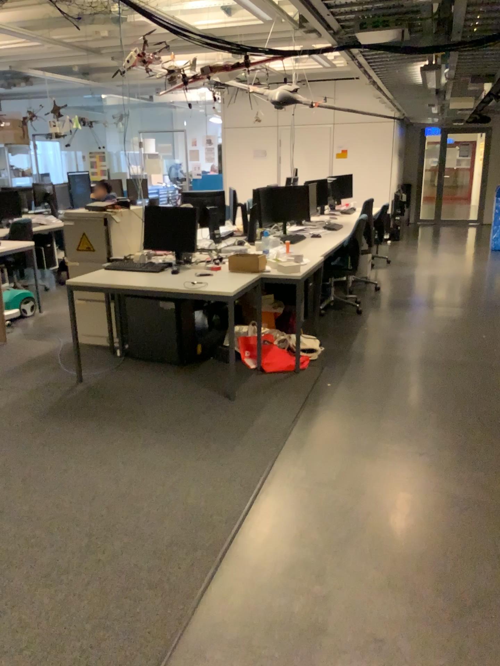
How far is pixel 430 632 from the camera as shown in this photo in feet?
6.01

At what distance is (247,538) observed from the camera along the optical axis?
7.53ft

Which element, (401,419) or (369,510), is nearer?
(369,510)

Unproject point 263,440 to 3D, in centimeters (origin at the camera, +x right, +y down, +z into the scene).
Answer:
(8, 64, 311)

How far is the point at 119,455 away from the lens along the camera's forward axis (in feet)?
9.67

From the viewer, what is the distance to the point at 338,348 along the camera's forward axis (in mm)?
4578

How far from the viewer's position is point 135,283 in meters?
3.74

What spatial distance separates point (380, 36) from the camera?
9.66ft

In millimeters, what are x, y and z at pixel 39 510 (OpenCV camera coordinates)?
(-932, 819, 2480)

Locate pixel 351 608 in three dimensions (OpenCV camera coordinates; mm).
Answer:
(354, 978, 1928)

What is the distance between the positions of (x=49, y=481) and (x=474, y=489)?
2016mm

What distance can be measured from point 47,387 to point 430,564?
2.74 metres

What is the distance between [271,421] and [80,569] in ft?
4.85

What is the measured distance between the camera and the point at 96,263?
443 cm

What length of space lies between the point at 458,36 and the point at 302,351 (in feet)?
7.31

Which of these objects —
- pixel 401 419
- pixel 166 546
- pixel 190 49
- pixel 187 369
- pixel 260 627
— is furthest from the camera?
pixel 187 369

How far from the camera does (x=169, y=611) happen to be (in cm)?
192

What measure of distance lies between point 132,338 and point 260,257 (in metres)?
1.18

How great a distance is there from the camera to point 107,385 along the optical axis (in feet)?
12.7

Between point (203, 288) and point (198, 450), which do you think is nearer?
point (198, 450)

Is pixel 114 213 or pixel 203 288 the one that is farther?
pixel 114 213

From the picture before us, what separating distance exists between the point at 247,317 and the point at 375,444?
1.49 m

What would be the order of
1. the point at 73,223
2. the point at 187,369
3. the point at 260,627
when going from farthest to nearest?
the point at 73,223 → the point at 187,369 → the point at 260,627
